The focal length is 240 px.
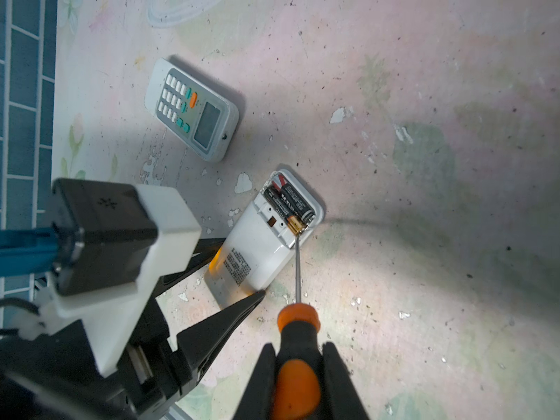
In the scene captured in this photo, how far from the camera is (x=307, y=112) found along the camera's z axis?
0.189 meters

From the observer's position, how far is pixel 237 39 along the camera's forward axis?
231mm

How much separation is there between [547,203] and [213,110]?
0.791 feet

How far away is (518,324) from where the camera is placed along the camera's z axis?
117mm

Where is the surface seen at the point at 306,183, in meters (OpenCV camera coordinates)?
(0.022, -0.019, 0.189)

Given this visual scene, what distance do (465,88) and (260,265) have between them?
17.6 cm

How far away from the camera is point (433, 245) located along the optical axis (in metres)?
0.140

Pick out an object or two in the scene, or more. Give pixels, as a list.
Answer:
- screwdriver (296, 323)

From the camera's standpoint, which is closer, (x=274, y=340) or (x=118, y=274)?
(x=118, y=274)

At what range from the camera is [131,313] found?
0.114 m

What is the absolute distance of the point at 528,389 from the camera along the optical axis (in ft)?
0.373

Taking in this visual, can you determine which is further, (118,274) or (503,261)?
(503,261)

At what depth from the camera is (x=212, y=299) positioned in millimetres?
245

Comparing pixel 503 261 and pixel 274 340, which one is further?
pixel 274 340

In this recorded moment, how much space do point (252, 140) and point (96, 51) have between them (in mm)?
341

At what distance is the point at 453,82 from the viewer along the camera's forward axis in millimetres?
137

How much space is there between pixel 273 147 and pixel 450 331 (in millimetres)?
176

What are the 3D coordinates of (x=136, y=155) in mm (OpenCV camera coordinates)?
(-186, -65, 326)
